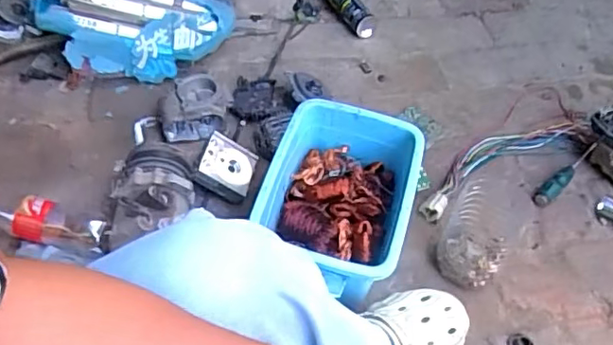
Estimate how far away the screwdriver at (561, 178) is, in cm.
99.2
